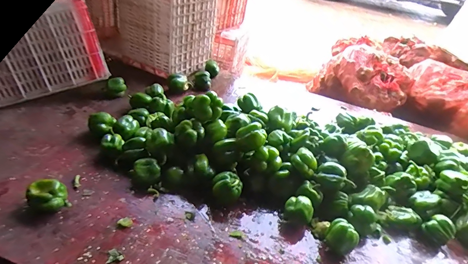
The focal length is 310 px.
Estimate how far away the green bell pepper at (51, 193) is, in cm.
77.2
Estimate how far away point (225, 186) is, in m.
0.82
